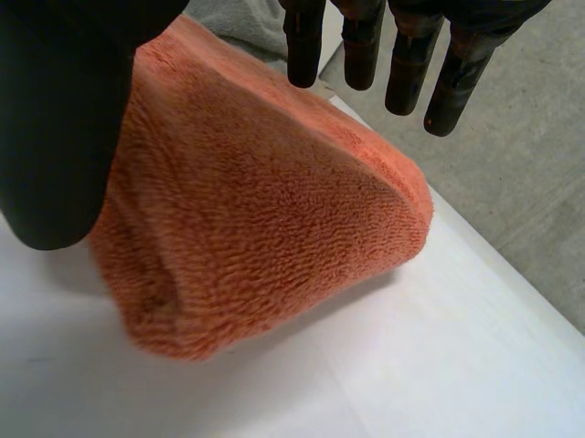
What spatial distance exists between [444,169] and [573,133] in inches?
7.63

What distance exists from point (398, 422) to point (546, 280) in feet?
1.734

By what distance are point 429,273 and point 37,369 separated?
269mm

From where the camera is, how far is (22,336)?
9.1 cm

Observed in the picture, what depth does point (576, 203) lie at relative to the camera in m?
0.527

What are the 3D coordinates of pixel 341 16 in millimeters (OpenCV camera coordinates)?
(117, -448, 803)

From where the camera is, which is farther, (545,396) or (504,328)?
(504,328)

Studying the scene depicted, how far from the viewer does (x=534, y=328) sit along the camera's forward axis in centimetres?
36.3

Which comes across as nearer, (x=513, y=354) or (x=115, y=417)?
(x=115, y=417)

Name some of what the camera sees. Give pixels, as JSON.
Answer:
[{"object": "towel", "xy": [257, 209]}]

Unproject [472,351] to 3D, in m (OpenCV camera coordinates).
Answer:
(0.119, 0.088, 0.232)

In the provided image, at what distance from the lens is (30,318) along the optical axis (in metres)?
0.095

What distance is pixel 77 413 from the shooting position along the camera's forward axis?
0.282 ft

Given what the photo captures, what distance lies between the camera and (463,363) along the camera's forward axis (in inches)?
8.40

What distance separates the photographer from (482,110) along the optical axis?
24.80 inches

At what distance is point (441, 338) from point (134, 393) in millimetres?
184

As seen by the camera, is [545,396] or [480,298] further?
[480,298]

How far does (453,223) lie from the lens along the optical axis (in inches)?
20.80
